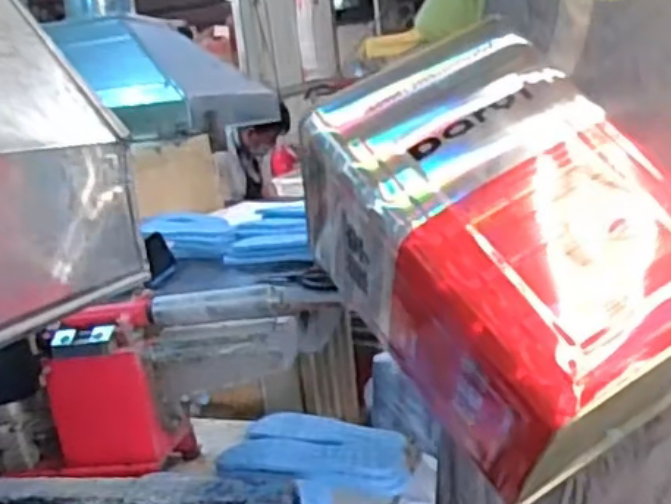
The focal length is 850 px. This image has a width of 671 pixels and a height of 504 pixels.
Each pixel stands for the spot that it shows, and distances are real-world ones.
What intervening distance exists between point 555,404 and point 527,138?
0.754ft

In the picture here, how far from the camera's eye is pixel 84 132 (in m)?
0.536

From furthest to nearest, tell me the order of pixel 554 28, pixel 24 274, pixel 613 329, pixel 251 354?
pixel 251 354, pixel 554 28, pixel 613 329, pixel 24 274

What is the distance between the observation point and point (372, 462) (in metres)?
1.045

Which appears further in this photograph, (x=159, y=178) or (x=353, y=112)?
(x=159, y=178)

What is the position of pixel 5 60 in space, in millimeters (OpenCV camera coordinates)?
(-195, -112, 512)

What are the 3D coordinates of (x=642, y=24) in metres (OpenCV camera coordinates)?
(0.297, -0.219, 0.836)

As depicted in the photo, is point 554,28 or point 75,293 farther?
point 554,28

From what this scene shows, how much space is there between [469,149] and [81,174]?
33.2 cm

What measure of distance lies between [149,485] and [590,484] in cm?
47.3

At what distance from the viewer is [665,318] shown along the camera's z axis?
64.0 centimetres

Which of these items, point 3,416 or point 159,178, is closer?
point 3,416

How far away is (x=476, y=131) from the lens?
730mm

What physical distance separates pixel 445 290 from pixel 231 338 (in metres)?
0.452

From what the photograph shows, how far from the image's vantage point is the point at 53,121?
51.6 centimetres

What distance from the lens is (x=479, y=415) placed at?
2.301ft

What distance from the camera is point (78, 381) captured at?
107.6cm

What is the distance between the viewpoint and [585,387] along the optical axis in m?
0.618

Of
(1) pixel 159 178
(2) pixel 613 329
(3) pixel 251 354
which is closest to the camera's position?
(2) pixel 613 329

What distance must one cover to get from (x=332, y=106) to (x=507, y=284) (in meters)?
0.231

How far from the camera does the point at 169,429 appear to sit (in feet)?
3.504

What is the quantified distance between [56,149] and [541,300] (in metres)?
0.358

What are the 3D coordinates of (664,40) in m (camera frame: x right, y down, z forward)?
(0.315, -0.201, 0.826)
